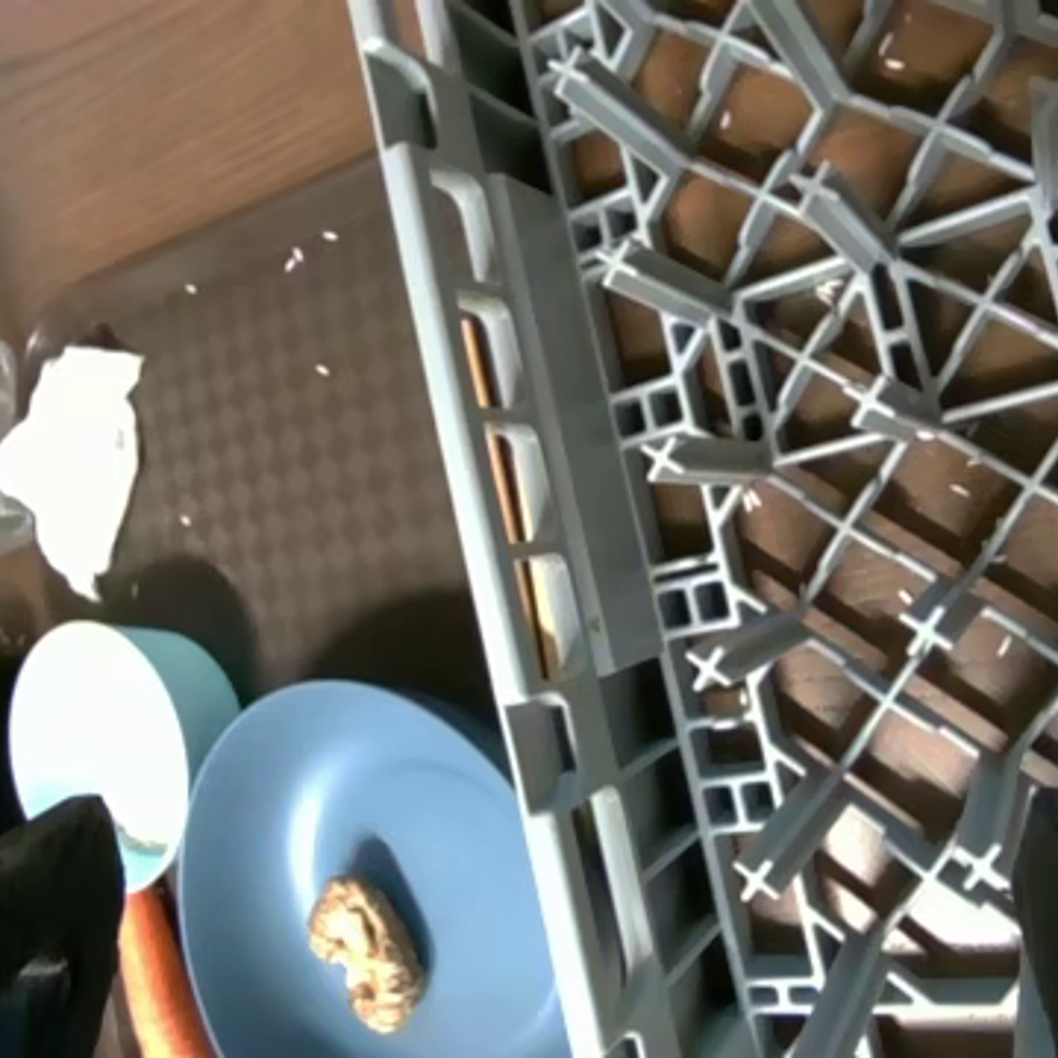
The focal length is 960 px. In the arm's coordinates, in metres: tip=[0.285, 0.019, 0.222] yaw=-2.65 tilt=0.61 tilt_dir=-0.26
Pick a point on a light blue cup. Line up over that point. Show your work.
Light blue cup: pixel (124, 703)
Going straight down, the gripper lands at: (907, 625)
Error right in the image ≈ -0.338 m
Error up in the image ≈ -0.057 m
Image right, in the arm's axes = (cos(yaw), sin(yaw)) = (cos(-2.65), sin(-2.65)) = (-0.882, -0.472)
Image up, in the arm's axes = (-sin(yaw), cos(yaw)) = (0.472, -0.882)
Move = error right × image right + error up × image up = -0.338 × (-0.882, -0.472) + (-0.057) × (0.472, -0.882) = (0.271, 0.210) m
Goal = tip + move = (0.285, 0.019) + (0.271, 0.210) = (0.556, 0.229) m
Distance to move = √(0.271² + 0.210²) = 0.343 m
Lined up before moving (within 0.02 m)? 0.343 ≥ 0.02, so no
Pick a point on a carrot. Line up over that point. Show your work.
Carrot: pixel (163, 1009)
Going straight down, the gripper lands at: (907, 625)
Error right in the image ≈ -0.326 m
Error up in the image ≈ -0.201 m
Image right, in the arm's axes = (cos(yaw), sin(yaw)) = (cos(-2.65), sin(-2.65)) = (-0.882, -0.472)
Image up, in the arm's axes = (-sin(yaw), cos(yaw)) = (0.472, -0.882)
Move = error right × image right + error up × image up = -0.326 × (-0.882, -0.472) + (-0.201) × (0.472, -0.882) = (0.193, 0.331) m
Goal = tip + move = (0.285, 0.019) + (0.193, 0.331) = (0.478, 0.350) m
Distance to move = √(0.193² + 0.331²) = 0.383 m
Lined up before moving (within 0.02 m)? 0.383 ≥ 0.02, so no
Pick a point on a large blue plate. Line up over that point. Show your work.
Large blue plate: pixel (345, 789)
Going straight down, the gripper lands at: (907, 625)
Error right in the image ≈ -0.223 m
Error up in the image ≈ -0.084 m
Image right, in the arm's axes = (cos(yaw), sin(yaw)) = (cos(-2.65), sin(-2.65)) = (-0.882, -0.472)
Image up, in the arm's axes = (-sin(yaw), cos(yaw)) = (0.472, -0.882)
Move = error right × image right + error up × image up = -0.223 × (-0.882, -0.472) + (-0.084) × (0.472, -0.882) = (0.157, 0.179) m
Goal = tip + move = (0.285, 0.019) + (0.157, 0.179) = (0.442, 0.198) m
Distance to move = √(0.157² + 0.179²) = 0.238 m
Lined up before moving (within 0.02 m)? 0.238 ≥ 0.02, so no
